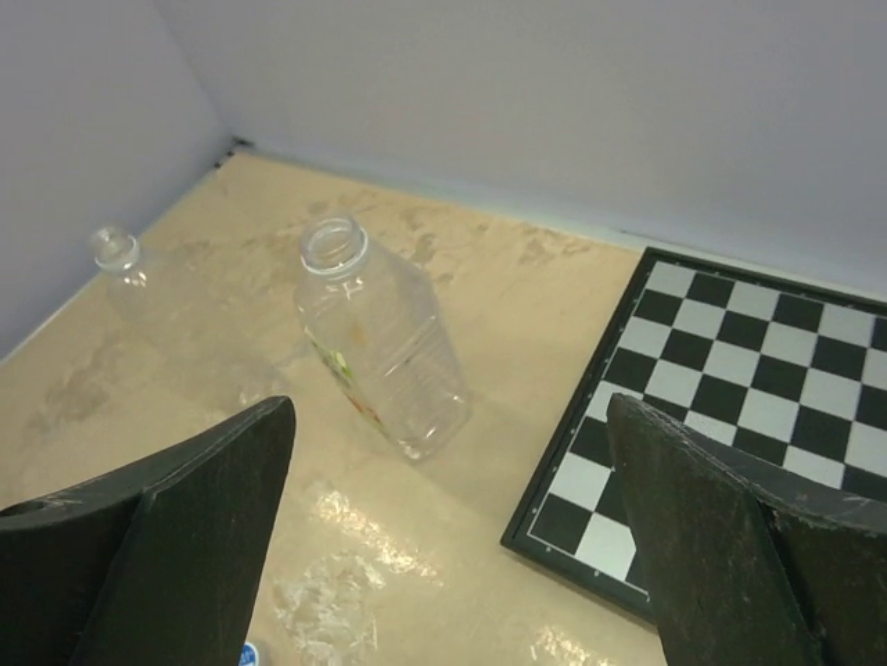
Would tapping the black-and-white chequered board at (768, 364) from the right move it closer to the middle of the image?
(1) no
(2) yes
(2) yes
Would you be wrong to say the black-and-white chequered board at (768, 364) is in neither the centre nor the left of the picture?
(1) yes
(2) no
(2) no
